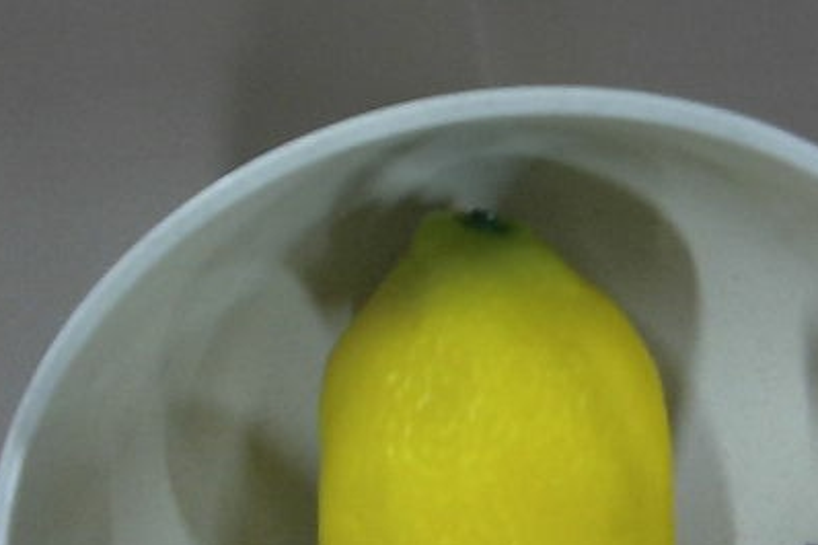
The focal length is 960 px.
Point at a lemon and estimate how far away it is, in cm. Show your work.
Pixel: (498, 490)
Edges: (321, 466), (671, 466)
Size in pixels = 671 - 321 = 350 px
True size ≈ 5.7 cm
Depth = focal length · true size / size in pixels = 960 · 5.7 / 350 = 15.6 cm
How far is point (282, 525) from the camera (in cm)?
19.3
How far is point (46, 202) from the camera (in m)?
0.19
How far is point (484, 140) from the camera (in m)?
0.19
